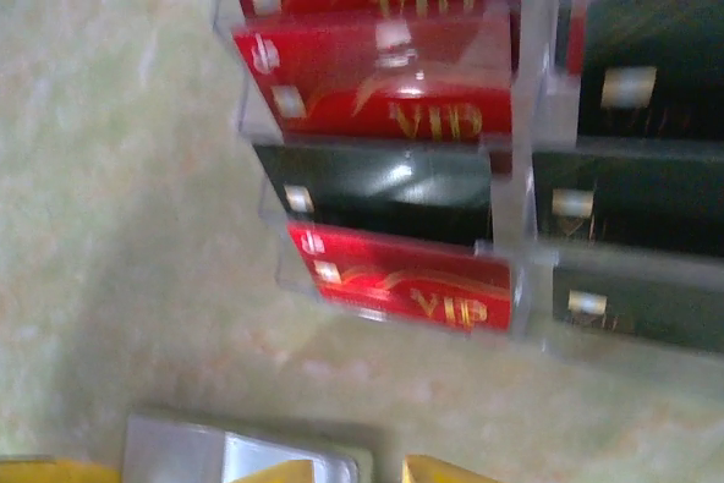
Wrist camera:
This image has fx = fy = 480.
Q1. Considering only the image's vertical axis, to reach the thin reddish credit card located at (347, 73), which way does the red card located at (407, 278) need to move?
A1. up

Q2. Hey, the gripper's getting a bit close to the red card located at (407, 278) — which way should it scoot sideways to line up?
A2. right

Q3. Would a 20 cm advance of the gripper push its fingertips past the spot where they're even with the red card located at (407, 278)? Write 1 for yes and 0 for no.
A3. 1

